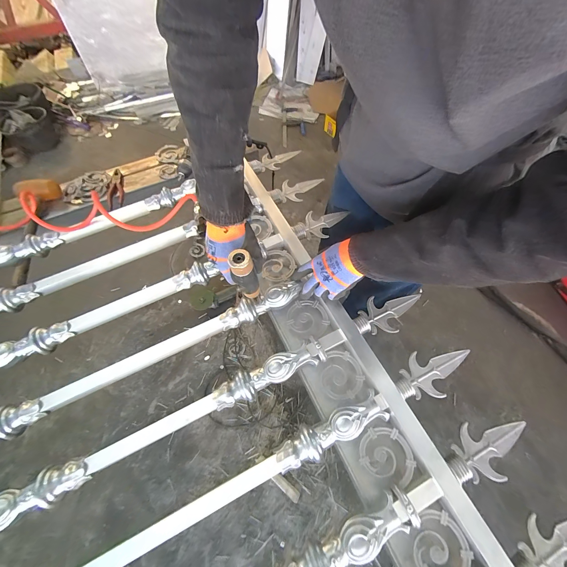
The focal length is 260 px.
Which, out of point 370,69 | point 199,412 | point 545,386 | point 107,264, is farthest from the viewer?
point 545,386

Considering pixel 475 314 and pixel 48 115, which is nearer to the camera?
pixel 475 314

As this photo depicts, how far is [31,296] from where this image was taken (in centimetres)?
58.6

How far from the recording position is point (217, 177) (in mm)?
370

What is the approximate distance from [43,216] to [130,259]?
1.341ft

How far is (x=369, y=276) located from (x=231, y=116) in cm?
33.1

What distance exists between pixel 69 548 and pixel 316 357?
3.728 ft

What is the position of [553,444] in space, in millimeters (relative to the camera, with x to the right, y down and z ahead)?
(1041, 621, 1004)

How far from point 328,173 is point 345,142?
1.396m

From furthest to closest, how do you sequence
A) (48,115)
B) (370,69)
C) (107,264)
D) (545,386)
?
(48,115)
(545,386)
(107,264)
(370,69)

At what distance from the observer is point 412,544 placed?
389 millimetres

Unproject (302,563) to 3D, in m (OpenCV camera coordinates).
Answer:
(0.027, 0.394, 0.367)

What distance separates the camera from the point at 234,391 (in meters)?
0.472

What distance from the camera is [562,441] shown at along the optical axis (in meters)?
1.008

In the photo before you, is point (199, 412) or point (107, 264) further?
point (107, 264)

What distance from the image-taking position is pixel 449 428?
3.322 ft

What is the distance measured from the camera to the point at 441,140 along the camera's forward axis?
0.281 m

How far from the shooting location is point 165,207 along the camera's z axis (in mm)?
712

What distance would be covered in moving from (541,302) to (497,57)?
153.0 cm

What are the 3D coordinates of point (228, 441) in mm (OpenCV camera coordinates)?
(-214, 612, 1011)

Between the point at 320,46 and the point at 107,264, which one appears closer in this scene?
the point at 107,264

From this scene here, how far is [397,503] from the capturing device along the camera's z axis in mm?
393

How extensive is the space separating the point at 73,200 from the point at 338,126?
825 millimetres
